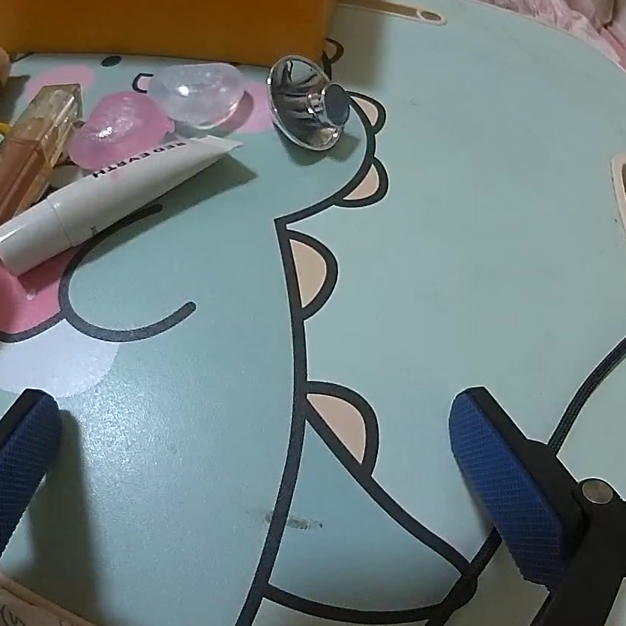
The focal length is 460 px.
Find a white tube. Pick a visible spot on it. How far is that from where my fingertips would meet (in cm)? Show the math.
Where the fingertips would meet: pixel (257, 388), depth ≈ 12.9 cm
White tube: pixel (82, 208), depth ≈ 13.1 cm
Ahead = object depth − fingertip depth = 13.1 − 12.9 = 0.2 cm
Right of the fingertips ≈ -5.2 cm
Down from the fingertips ≈ -5.2 cm
Total distance = √(ahead² + right² + down²) = √(0.2² + (-5.2)² + (-5.2)²) = 7.4 cm
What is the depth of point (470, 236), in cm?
14.3
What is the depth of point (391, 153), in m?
0.16
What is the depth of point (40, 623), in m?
0.08
